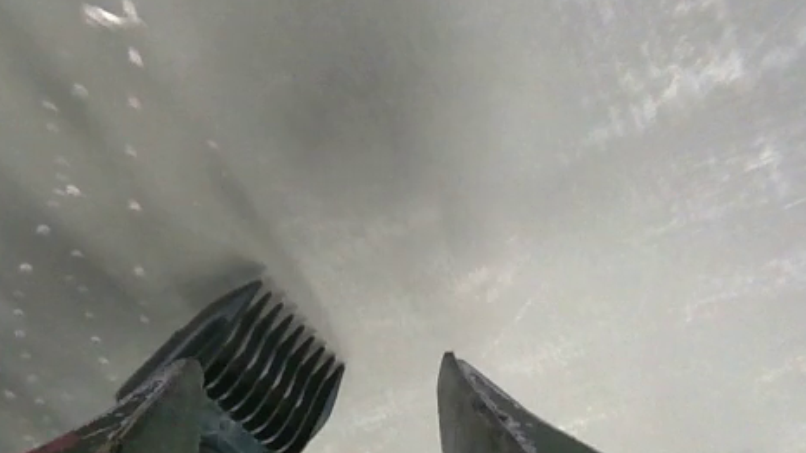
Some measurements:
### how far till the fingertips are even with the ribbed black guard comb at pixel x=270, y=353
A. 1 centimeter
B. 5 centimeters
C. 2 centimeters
C

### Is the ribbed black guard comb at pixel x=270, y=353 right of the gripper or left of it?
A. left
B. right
A

